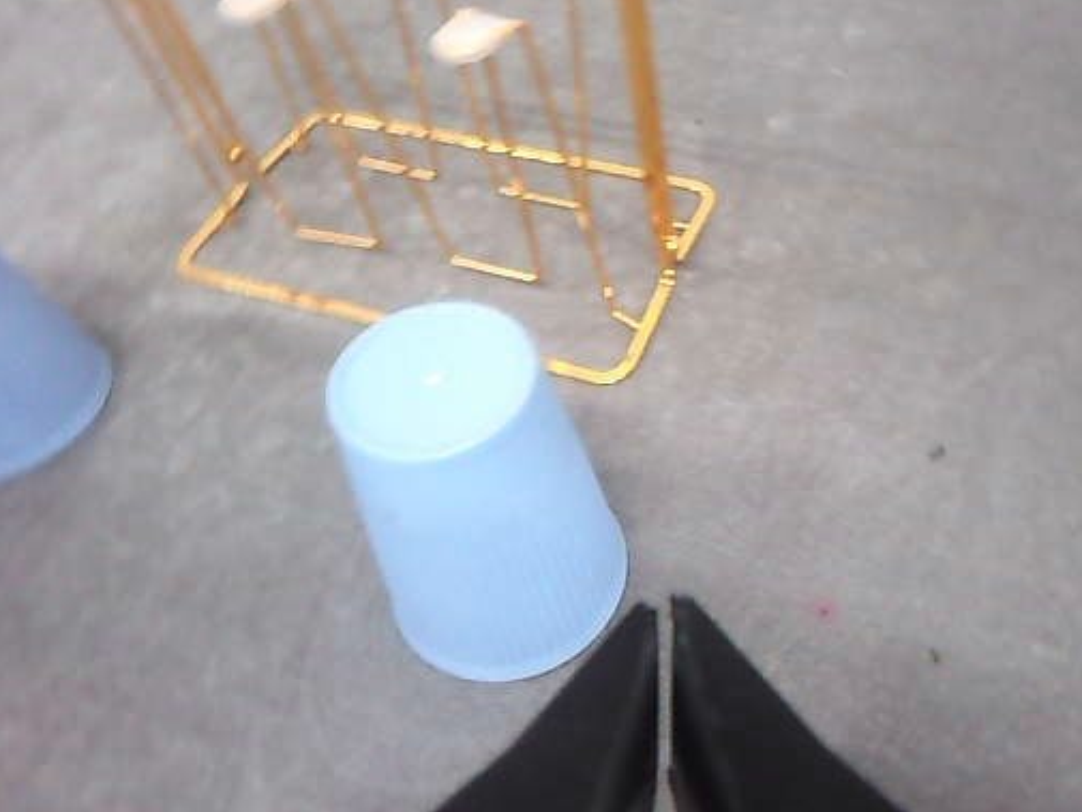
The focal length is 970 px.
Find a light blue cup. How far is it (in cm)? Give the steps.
Location: (493, 528)
Opposite edges: (367, 526), (585, 454)
Apparent size = √((585 - 367)² + (526 - 454)²) = 230 px
Real size ≈ 6.6 cm
Distance from the camera = focal length · real size / apparent size = 970 · 6.6 / 230 = 27.8 cm
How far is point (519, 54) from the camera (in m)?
0.55
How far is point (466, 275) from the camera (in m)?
0.44
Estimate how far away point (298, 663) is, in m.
0.33
